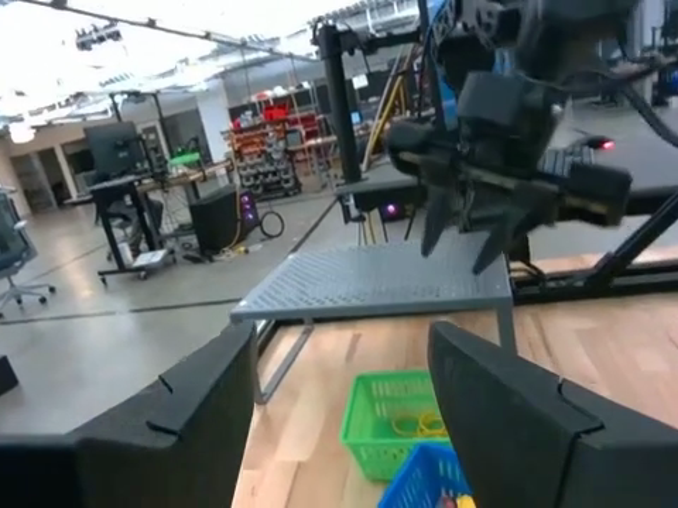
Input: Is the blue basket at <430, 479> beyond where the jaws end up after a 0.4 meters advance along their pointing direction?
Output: no
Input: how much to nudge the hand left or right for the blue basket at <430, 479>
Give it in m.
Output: 0.096 meters right
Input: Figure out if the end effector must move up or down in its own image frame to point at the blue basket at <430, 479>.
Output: down
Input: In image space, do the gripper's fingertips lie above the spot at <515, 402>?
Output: yes
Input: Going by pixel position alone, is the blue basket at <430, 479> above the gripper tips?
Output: no
